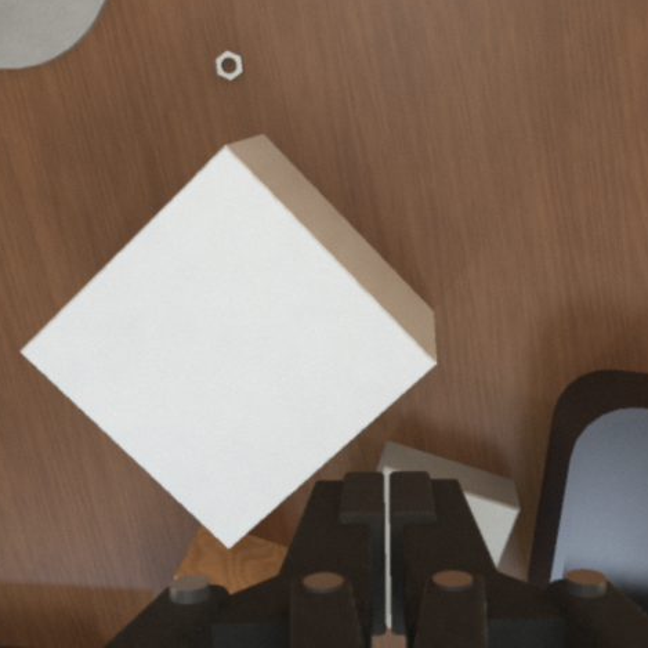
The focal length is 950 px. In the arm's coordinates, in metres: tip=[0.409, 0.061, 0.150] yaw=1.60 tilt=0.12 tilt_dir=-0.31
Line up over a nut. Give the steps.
Nut: at (221, 65)
Going straight down, the gripper lands at: (407, 263)
Error right in the picture ≈ -0.072 m
Error up in the picture ≈ 0.080 m
Picture right, in the arm's axes = (cos(yaw), sin(yaw)) = (cos(1.60), sin(1.60)) = (-0.029, 1.000)
Picture up, in the arm's axes = (-sin(yaw), cos(yaw)) = (-1.000, -0.029)
Move = error right × picture right + error up × picture up = -0.072 × (-0.029, 1.000) + 0.080 × (-1.000, -0.029) = (-0.078, -0.074) m
New position = tip + move = (0.409, 0.061) + (-0.078, -0.074) = (0.331, -0.013) m
Distance to move = √((-0.078)² + (-0.074)²) = 0.108 m
Lined up to begin with (within 0.02 m)? 0.108 ≥ 0.02, so no
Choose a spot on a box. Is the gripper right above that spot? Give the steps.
Box: at (239, 339)
Going straight down, the gripper lands at: (407, 263)
Error right in the picture ≈ -0.055 m
Error up in the picture ≈ -0.011 m
Picture right, in the arm's axes = (cos(yaw), sin(yaw)) = (cos(1.60), sin(1.60)) = (-0.029, 1.000)
Picture up, in the arm's axes = (-sin(yaw), cos(yaw)) = (-1.000, -0.029)
Move = error right × picture right + error up × picture up = -0.055 × (-0.029, 1.000) + (-0.011) × (-1.000, -0.029) = (0.013, -0.055) m
New position = tip + move = (0.409, 0.061) + (0.013, -0.055) = (0.422, 0.006) m
Distance to move = √(0.013² + (-0.055)²) = 0.057 m
Lined up (within 0.02 m)? 0.057 ≥ 0.02, so no
